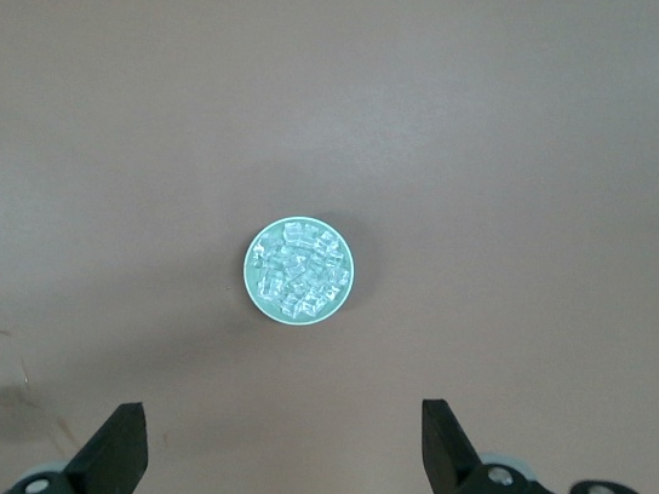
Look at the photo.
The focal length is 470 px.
true distance the point at <40, 216> to the point at <568, 107>: 27.8 in.
the point at <463, 207> distance from lens: 24.6 in.
the point at <568, 107> z distance from camera: 24.2 in.
depth of the point at <121, 394>: 24.9 in.
the point at <473, 35> distance from the point at <121, 394>: 26.2 in.
the point at <531, 116> to the point at <519, 113> straight line: 0.7 in.
estimated depth of the point at <40, 216>: 23.5 in.
depth to the point at <473, 35>: 23.5 in.
